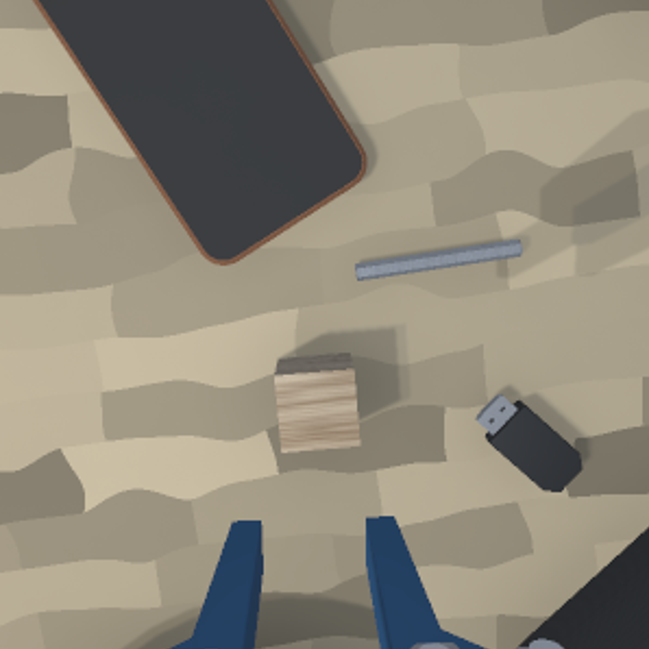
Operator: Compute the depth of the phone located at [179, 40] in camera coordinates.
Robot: 0.245 m.
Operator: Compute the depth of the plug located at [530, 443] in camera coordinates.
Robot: 0.270 m.
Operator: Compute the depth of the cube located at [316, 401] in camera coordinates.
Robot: 0.247 m.
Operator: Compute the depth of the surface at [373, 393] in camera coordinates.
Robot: 0.276 m.
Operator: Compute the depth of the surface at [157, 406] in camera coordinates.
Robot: 0.276 m.
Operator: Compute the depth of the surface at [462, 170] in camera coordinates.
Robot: 0.262 m.
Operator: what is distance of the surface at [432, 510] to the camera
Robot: 0.285 m.
